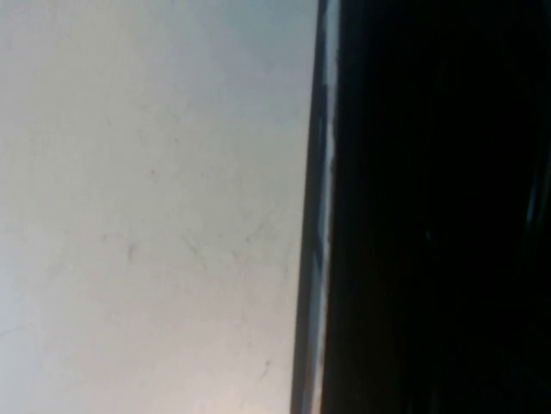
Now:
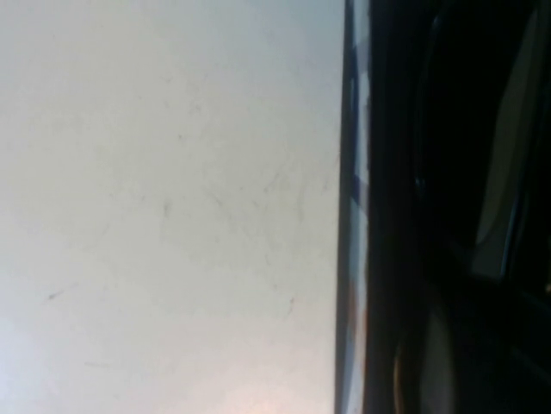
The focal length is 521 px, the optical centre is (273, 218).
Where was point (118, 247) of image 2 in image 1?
[74, 289]
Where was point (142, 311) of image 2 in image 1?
[97, 361]
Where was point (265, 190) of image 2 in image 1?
[247, 239]
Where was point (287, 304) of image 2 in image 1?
[262, 366]
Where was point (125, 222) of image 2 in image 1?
[84, 262]
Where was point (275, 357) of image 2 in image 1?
out of view
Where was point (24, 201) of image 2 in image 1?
out of view
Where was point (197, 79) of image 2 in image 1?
[179, 108]
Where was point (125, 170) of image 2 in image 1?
[88, 203]
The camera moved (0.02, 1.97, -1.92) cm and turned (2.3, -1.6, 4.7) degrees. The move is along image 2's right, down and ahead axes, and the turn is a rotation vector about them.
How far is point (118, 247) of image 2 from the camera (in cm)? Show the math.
Match in image 1: (74, 289)
Lens distortion: small
Without the rotation = (74, 289) rotated by (-2.3, 1.6, -4.7) degrees = (96, 325)
Parallax in y = 325 - 247 = 78 px
Pixels from centre = 325 - 218 = 107 px
Depth = (focal length · move down - pixels from centre · move ahead) / parallax = (521 · 1.97 - 107 · (-1.92)) / 78 = (1026.37 - (-205.44)) / 78 = 1231.81 / 78 = 15.8 cm
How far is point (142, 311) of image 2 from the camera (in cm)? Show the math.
Match in image 1: (97, 361)
Lens distortion: small
Without the rotation = (97, 361) rotated by (-2.3, 1.6, -4.7) degrees = (124, 396)
Parallax in y = 396 - 311 = 85 px
Pixels from centre = 396 - 218 = 178 px
Depth = (focal length · move down - pixels from centre · move ahead) / parallax = (521 · 1.97 - 178 · (-1.92)) / 85 = (1026.37 - (-341.76)) / 85 = 1368.13 / 85 = 16.1 cm
